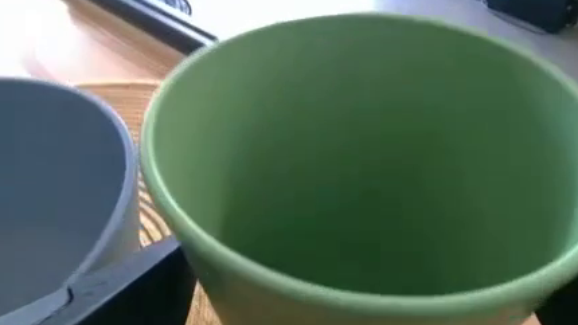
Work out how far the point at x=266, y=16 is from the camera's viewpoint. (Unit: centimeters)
about 241.0 cm
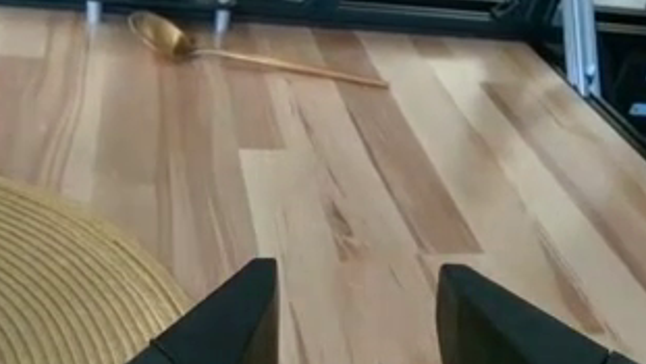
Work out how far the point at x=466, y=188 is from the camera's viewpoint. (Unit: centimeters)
about 45.6 cm
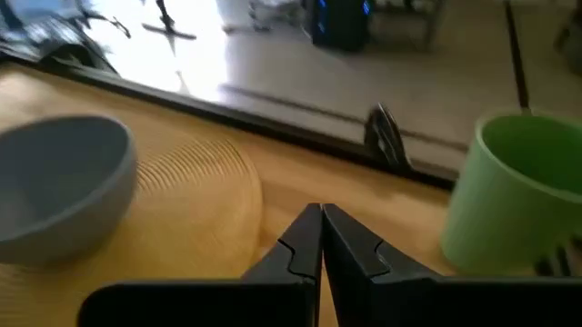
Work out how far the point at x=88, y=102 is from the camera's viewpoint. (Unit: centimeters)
about 45.2 cm
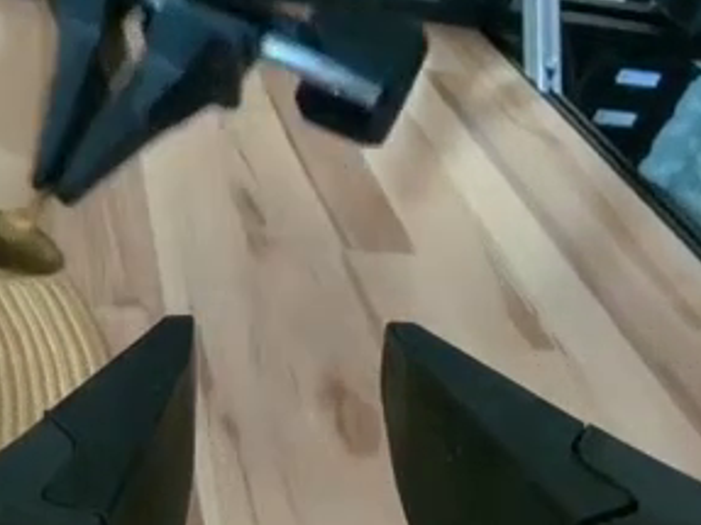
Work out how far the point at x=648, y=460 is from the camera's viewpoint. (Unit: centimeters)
about 7.4 cm
